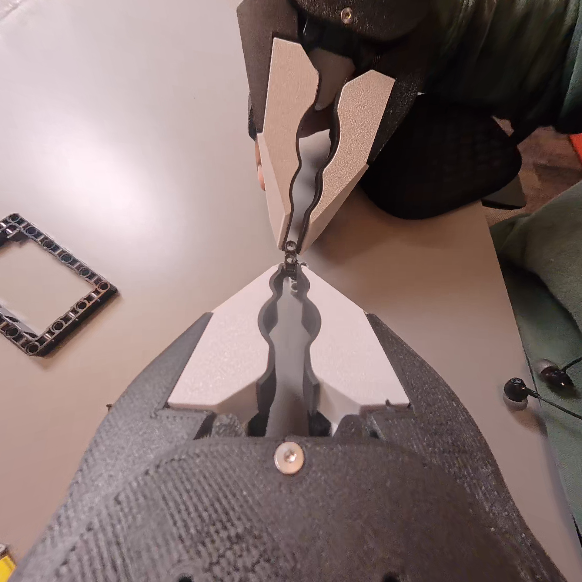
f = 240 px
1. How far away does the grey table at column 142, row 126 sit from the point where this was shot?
approximately 215 millimeters
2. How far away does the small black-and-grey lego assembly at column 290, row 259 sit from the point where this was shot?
approximately 153 millimeters
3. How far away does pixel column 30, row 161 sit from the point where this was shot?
approximately 188 millimeters
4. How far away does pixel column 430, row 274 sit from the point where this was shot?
approximately 204 millimeters
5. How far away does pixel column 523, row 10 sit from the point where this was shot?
approximately 191 millimeters
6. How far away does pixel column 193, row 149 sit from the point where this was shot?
approximately 214 millimeters
